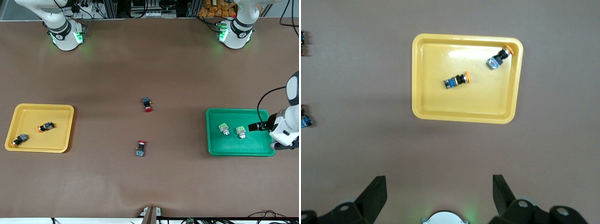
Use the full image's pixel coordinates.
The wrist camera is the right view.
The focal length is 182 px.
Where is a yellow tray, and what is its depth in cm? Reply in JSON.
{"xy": [417, 79], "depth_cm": 57.8}
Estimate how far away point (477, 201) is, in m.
0.686
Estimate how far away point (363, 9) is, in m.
0.555
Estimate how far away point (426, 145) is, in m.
0.646
